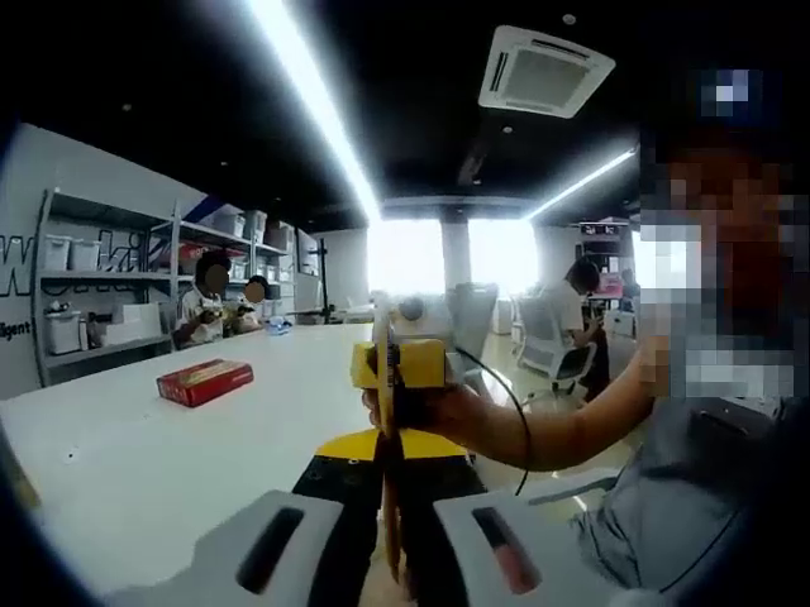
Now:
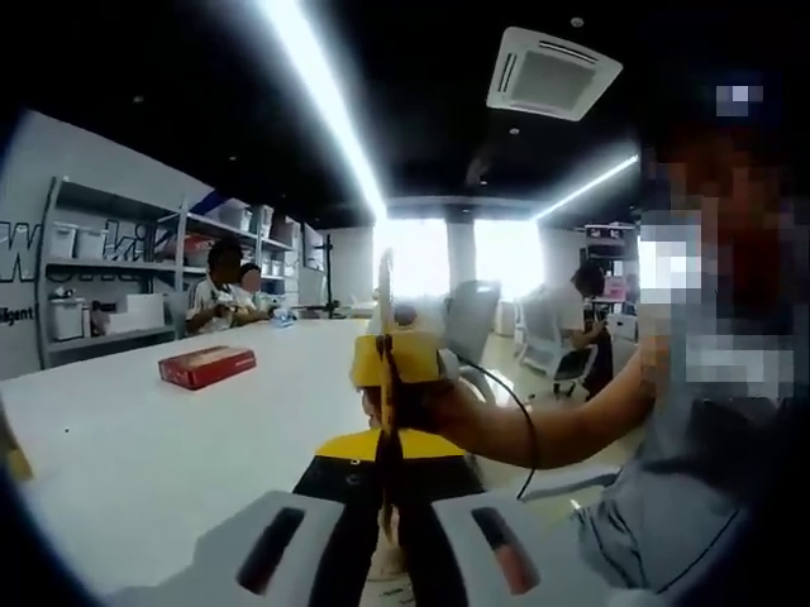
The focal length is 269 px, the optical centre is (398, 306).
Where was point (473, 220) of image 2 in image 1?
[467, 220]
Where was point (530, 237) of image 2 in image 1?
[525, 235]
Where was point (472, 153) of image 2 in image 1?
[465, 152]
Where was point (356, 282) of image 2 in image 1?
[351, 286]
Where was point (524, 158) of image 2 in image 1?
[517, 156]
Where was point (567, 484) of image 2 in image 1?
[566, 489]
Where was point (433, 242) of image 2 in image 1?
[427, 242]
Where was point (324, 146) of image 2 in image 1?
[316, 149]
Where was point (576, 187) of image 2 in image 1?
[570, 184]
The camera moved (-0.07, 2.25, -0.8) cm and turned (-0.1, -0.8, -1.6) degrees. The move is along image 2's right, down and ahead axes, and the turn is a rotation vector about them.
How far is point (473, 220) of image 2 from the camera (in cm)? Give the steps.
Same point in image 1: (467, 220)
Lens distortion: small
Without the rotation = (467, 220) rotated by (0.1, 0.8, 1.6) degrees = (473, 221)
Shift in y = 221 − 220 = 1 px, too small to triangulate
Depth by eye ≈ 514.5 cm
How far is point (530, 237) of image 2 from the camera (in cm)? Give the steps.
Same point in image 1: (525, 235)
Lens distortion: too large to triangulate
Depth by eye ≈ 505.7 cm
